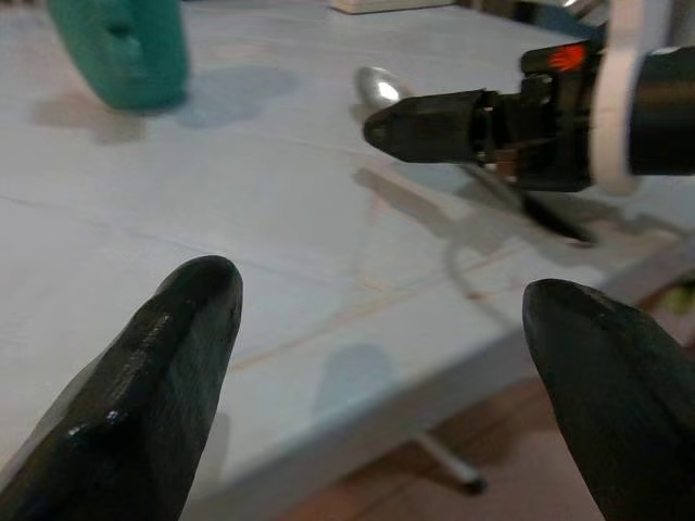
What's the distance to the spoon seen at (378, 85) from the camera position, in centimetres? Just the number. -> 28.3
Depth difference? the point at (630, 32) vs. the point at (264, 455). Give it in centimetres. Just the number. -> 3.3
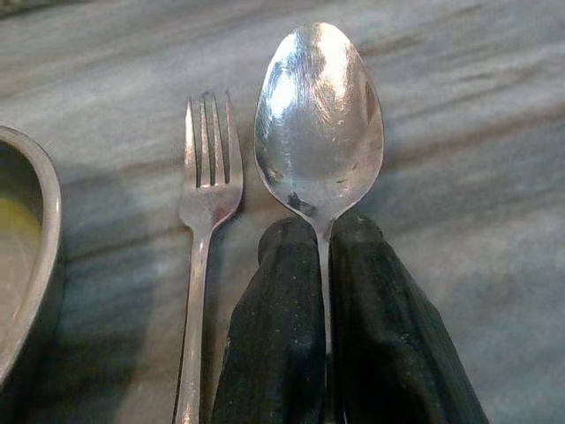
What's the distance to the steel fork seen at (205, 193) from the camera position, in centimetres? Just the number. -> 11.7
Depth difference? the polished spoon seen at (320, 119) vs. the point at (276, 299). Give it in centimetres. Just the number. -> 5.3
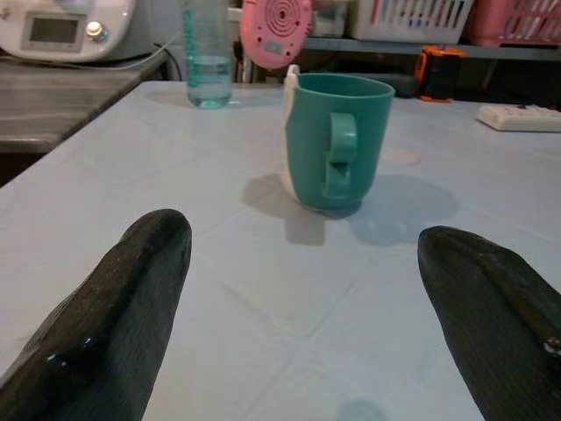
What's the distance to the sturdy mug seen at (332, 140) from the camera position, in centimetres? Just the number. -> 22.4
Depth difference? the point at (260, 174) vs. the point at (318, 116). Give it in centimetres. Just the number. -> 10.9
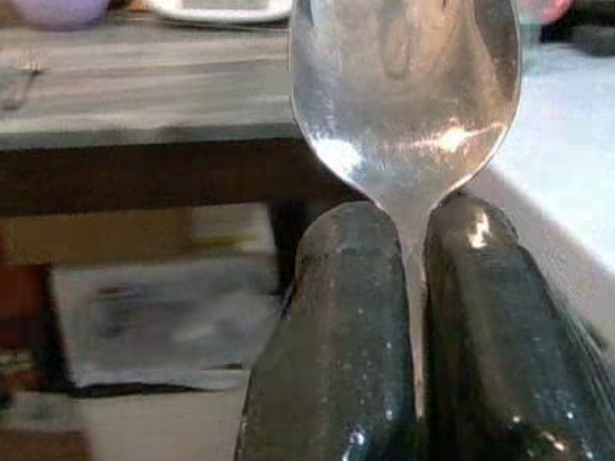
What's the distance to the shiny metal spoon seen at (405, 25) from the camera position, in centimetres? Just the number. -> 11.4
